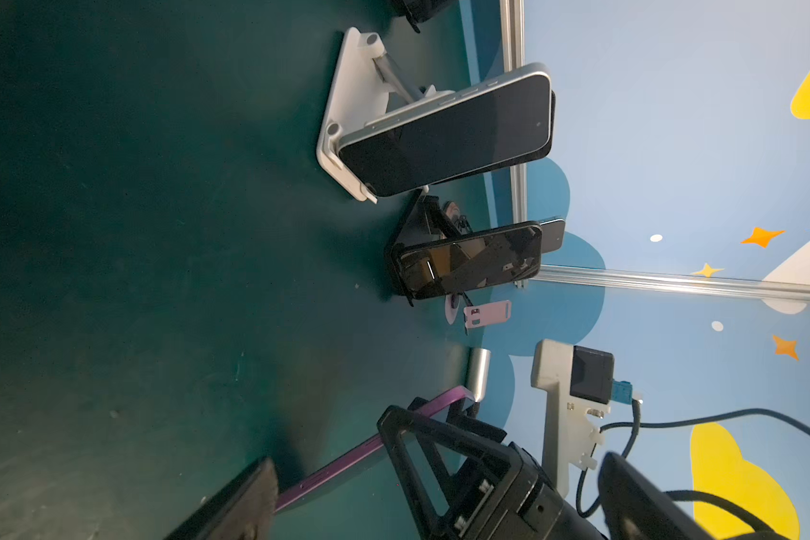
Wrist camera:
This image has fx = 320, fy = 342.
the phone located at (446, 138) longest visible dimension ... 14.5 cm
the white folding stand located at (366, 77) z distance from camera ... 25.3 cm
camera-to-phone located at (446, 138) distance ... 22.3 cm
